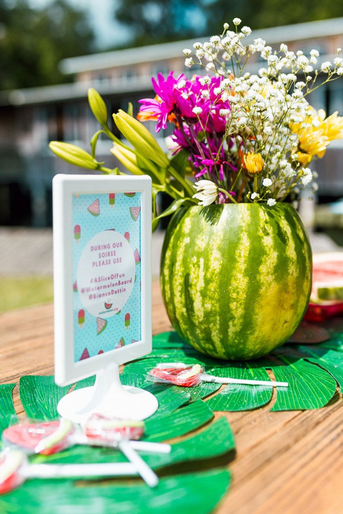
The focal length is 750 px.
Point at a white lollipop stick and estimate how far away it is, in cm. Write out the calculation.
Location: (77, 470)
Edges: (19, 471), (135, 469)
Apparent size = sqrt((135 - 19)^2 + (471 - 469)^2) = 116 px
Actual size ≈ 9.0 cm
Distance = focal length * actual size / apparent size = 750 * 9.0 / 116 = 58.2 cm
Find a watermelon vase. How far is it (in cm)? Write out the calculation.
Location: (236, 277)
Edges: (220, 357), (251, 203)
Apparent size = sqrt((251 - 220)^2 + (357 - 203)^2) = 157 px
Actual size ≈ 16.5 cm
Distance = focal length * actual size / apparent size = 750 * 16.5 / 157 = 78.8 cm
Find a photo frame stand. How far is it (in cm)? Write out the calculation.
Location: (107, 399)
Edges: (59, 401), (154, 397)
Apparent size = sqrt((154 - 59)^2 + (401 - 397)^2) = 95 px
Actual size ≈ 8.7 cm
Distance = focal length * actual size / apparent size = 750 * 8.7 / 95 = 68.7 cm
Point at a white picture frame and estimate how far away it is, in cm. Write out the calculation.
Location: (100, 279)
Edges: (85, 414), (104, 176)
Apparent size = sqrt((104 - 85)^2 + (414 - 176)^2) = 239 px
Actual size ≈ 21.2 cm
Distance = focal length * actual size / apparent size = 750 * 21.2 / 239 = 66.5 cm
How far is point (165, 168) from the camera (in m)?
0.822
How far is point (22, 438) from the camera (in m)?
0.621
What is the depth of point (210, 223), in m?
0.787
